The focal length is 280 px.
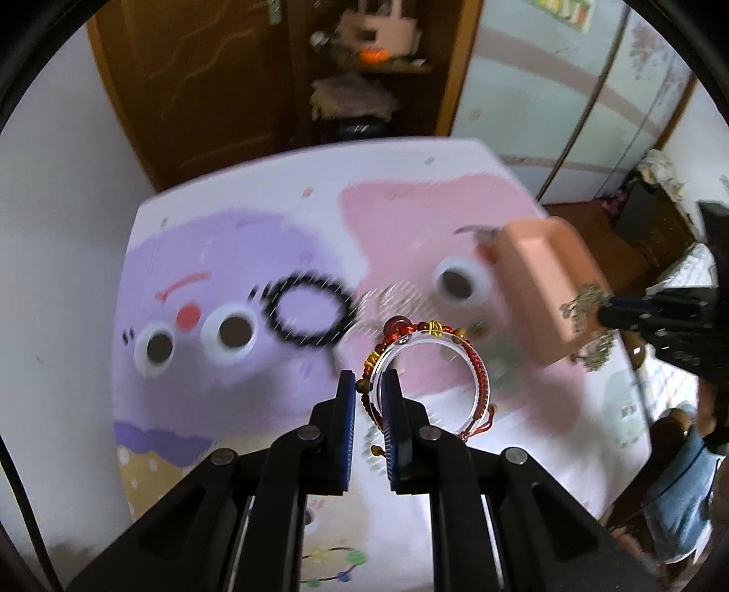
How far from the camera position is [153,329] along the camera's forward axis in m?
0.267

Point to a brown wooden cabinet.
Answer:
(191,82)

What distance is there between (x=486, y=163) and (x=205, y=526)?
57.0 centimetres

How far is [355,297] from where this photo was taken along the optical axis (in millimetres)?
296

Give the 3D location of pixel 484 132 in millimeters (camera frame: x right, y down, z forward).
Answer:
(452, -657, 818)

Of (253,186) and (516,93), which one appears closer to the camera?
(253,186)

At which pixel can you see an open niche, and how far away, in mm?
[360,91], 894 mm

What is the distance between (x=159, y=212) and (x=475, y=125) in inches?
38.72

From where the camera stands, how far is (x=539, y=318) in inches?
10.53

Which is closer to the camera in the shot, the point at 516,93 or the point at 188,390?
the point at 188,390

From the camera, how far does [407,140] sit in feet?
1.451

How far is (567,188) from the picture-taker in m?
1.268

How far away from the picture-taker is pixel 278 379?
0.253m

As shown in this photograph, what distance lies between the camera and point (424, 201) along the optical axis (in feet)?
1.207

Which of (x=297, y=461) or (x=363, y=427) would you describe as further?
(x=363, y=427)

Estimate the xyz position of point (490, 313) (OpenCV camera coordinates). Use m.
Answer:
(0.143, 0.005, 0.294)

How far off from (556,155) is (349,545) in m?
1.591

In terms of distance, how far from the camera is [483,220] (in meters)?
0.360

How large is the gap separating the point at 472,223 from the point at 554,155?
3.937 ft

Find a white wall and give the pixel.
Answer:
[54, 227]
